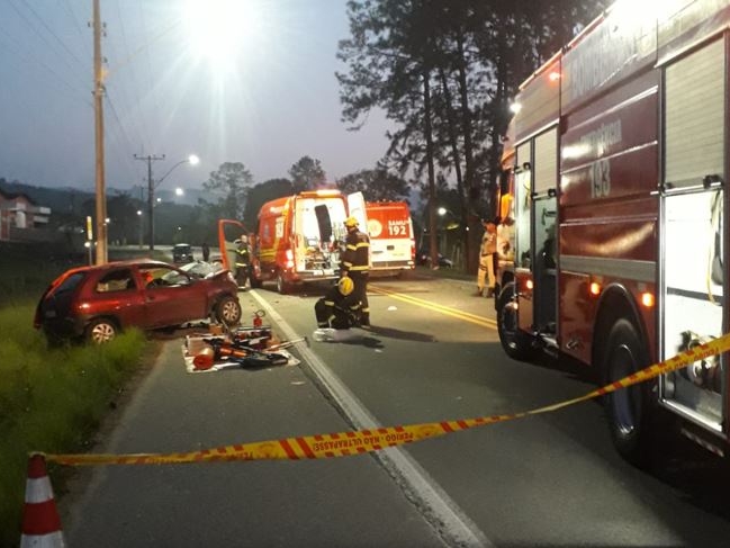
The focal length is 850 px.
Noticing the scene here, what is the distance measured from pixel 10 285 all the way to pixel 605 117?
27445mm

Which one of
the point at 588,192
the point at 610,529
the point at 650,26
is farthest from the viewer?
the point at 588,192

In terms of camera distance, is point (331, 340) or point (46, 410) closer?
point (46, 410)

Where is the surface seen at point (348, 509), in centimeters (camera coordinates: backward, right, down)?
(-535, -11, 149)

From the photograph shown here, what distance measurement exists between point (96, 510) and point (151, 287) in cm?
930

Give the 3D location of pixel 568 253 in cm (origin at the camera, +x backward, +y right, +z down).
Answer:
(-763, 184, -18)

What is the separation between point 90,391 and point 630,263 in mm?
5869

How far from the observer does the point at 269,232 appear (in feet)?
89.9

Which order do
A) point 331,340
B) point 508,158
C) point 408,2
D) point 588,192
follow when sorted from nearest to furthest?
point 588,192 → point 508,158 → point 331,340 → point 408,2

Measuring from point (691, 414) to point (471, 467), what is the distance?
177 cm

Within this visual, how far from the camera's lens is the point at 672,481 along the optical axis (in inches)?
228

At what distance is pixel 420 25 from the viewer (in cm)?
3476

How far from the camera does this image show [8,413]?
8.51 metres

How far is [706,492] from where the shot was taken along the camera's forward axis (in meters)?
5.56

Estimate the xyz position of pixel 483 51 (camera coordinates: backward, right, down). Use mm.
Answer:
(-34679, 4842, -9132)

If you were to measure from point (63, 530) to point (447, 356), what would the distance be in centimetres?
745

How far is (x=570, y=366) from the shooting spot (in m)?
10.6

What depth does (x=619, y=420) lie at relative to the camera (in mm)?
6349

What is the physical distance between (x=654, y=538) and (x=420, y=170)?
1415 inches

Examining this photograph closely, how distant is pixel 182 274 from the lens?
50.1ft

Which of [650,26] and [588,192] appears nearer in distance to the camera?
[650,26]

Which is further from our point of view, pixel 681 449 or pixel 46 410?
pixel 46 410

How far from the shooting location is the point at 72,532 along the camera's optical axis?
5.01 meters
